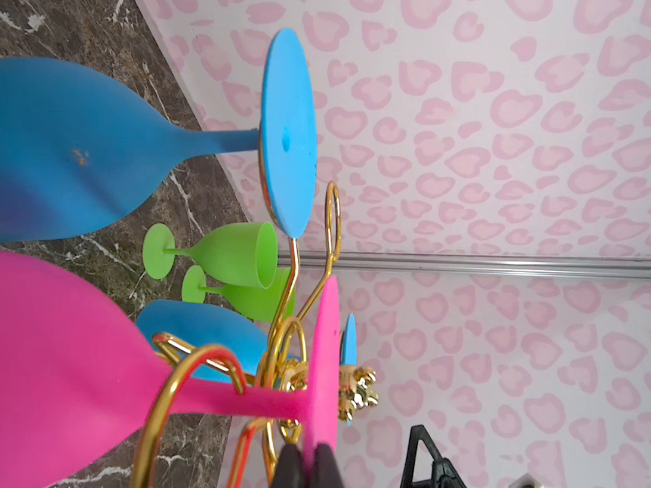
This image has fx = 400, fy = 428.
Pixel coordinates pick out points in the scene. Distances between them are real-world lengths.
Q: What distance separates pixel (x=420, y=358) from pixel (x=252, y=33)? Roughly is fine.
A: 70 cm
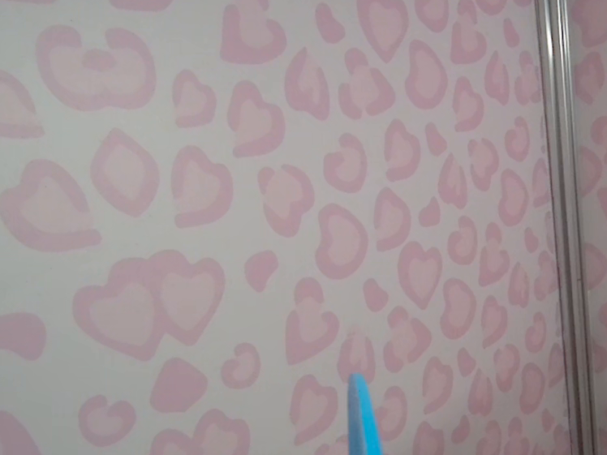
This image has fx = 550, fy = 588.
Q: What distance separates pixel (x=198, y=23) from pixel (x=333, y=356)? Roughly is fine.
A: 31 cm
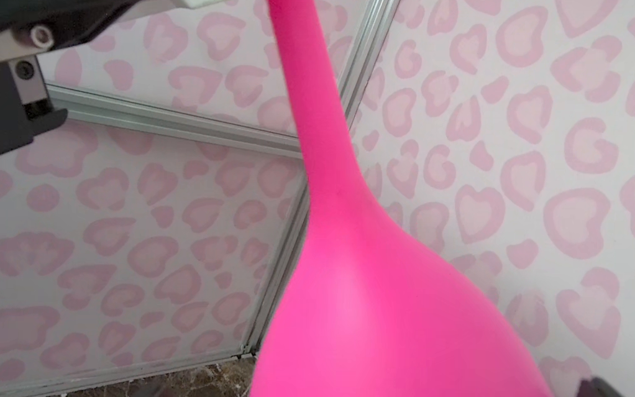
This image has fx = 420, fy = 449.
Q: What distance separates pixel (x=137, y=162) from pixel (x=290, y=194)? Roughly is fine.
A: 26 cm
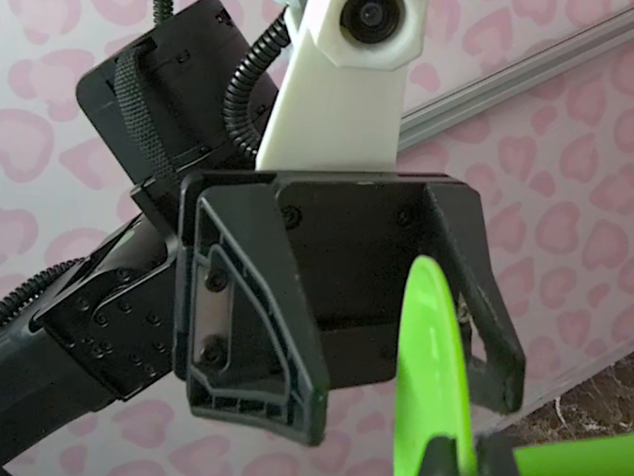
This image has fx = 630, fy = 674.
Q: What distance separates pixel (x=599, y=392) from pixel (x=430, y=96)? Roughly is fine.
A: 41 cm
